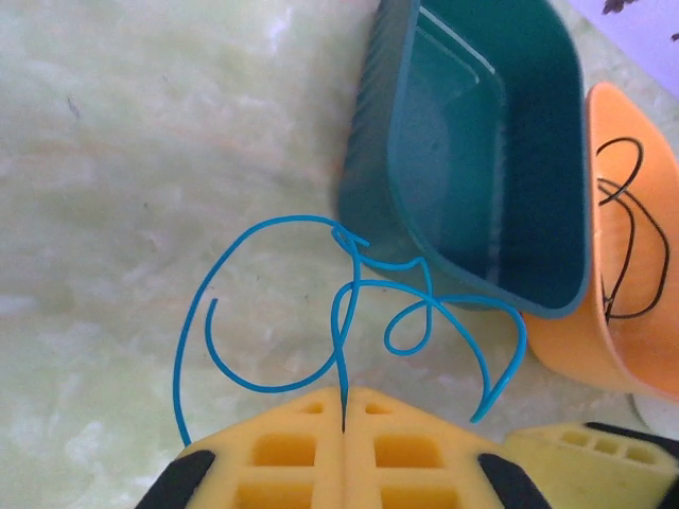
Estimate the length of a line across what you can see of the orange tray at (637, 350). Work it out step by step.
True size ~ 23.5 cm
Edge pixels: (601, 83), (601, 387)
Size in the image = 387 - 83 = 304 px
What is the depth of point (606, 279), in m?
0.389
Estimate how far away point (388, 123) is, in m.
0.188
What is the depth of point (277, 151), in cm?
22.9
